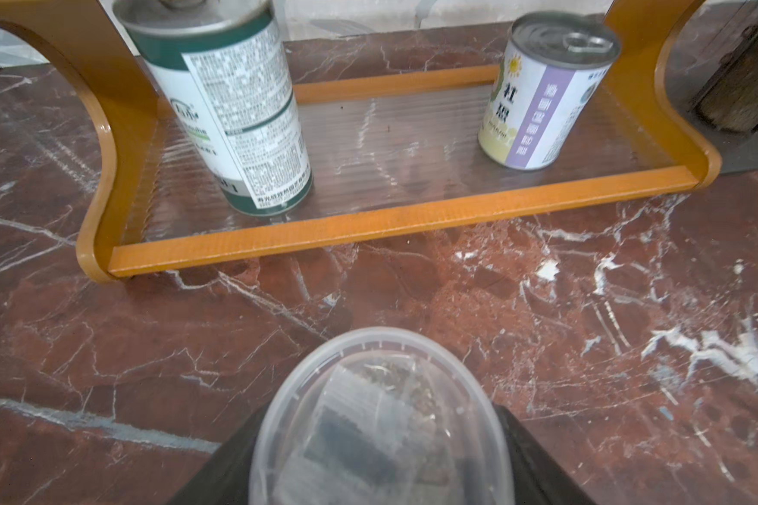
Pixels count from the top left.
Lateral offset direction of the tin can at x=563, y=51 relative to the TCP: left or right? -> My answer: right.
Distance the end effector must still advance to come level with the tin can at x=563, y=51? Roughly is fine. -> The tin can at x=563, y=51: 17 cm.
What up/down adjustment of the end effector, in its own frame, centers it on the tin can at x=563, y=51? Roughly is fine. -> The tin can at x=563, y=51 is 12 cm up.
